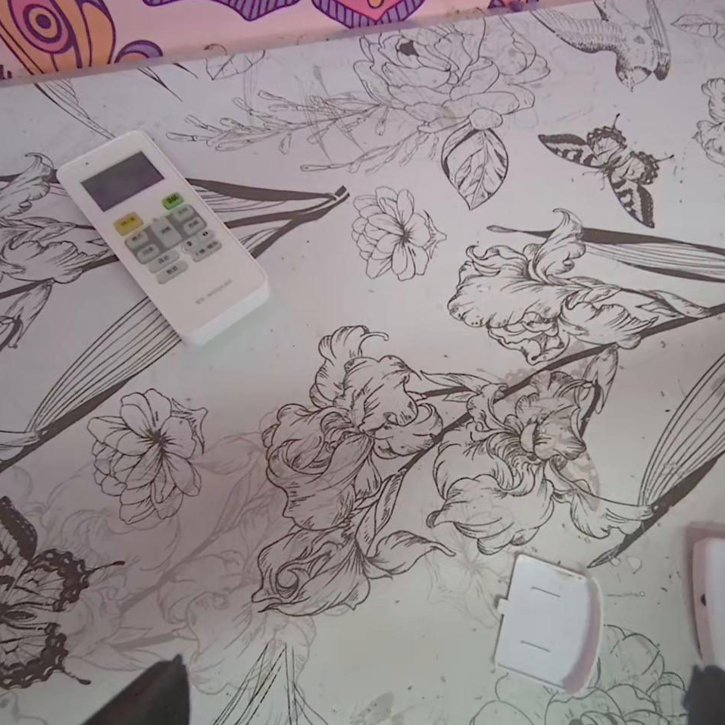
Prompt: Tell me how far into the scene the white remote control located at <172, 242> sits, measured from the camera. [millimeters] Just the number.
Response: 274

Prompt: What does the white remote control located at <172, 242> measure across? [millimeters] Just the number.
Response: 52

